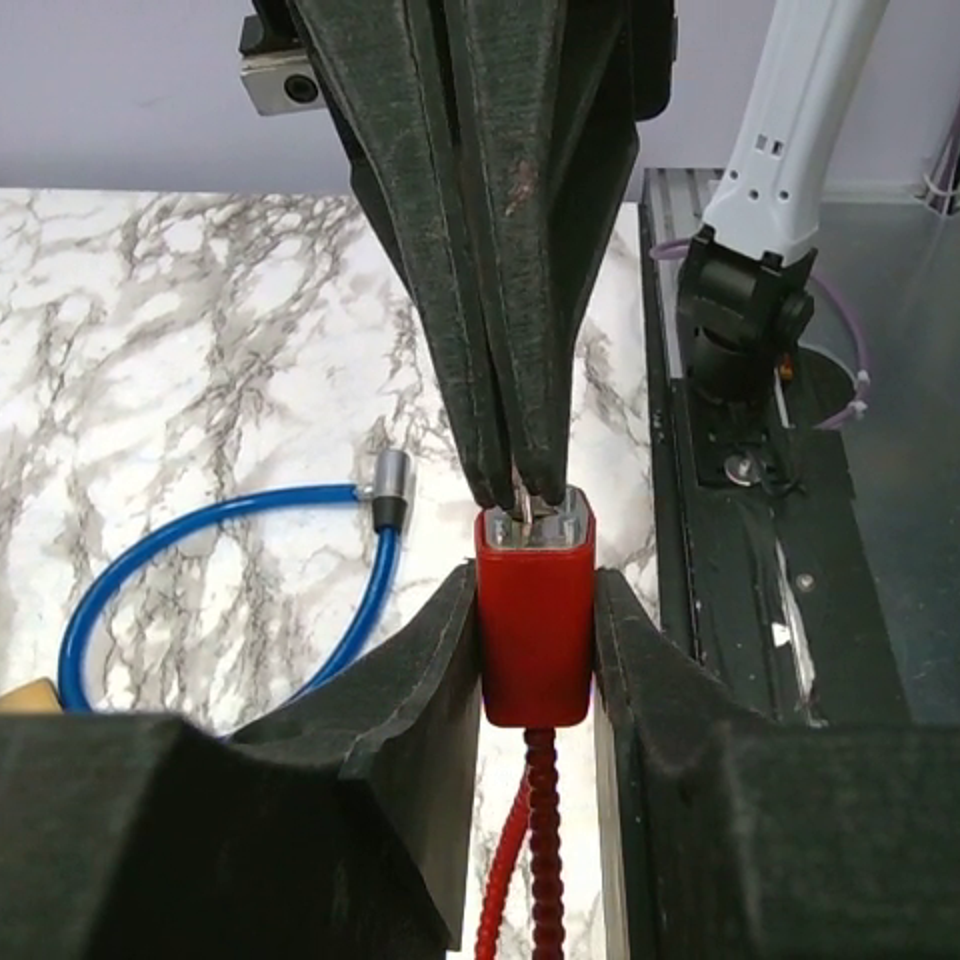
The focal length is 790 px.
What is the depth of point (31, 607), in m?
0.504
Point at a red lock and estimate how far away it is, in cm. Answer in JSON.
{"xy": [537, 565], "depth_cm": 11.7}
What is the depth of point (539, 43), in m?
0.089
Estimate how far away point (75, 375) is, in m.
0.629
